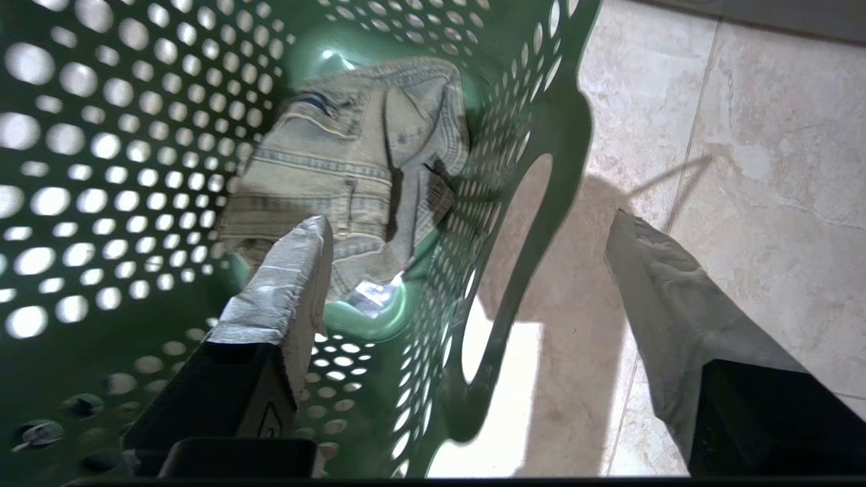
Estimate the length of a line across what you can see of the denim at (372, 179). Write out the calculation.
Physical size ≈ 18.5 cm
Opposite edges: (279, 116), (437, 223)
Size in the image = √((437 − 279)² + (223 − 116)²) = 191 px
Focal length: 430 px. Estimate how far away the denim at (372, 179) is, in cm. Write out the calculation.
Distance = focal length × physical size ÷ size in the image = 430 × 18.5 ÷ 191 = 41.6 cm
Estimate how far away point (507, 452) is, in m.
0.528
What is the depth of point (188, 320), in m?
0.402
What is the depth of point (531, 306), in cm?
51.2
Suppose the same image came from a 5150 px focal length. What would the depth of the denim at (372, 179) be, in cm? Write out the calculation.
Distance = focal length × physical size ÷ size in the image = 5150 × 18.5 ÷ 191 = 498.8 cm
